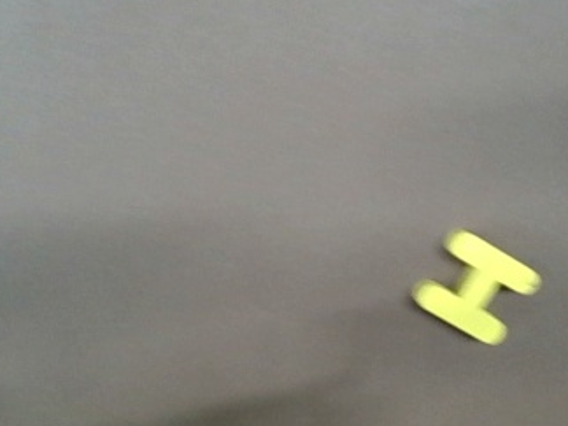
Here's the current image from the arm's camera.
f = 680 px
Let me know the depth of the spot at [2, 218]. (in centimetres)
around 21.9 cm
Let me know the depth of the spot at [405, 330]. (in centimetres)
around 22.8 cm
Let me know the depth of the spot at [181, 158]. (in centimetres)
around 21.6 cm
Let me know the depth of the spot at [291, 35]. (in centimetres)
around 20.9 cm
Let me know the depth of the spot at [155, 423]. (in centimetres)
around 23.4 cm
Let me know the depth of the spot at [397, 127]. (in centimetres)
around 21.5 cm
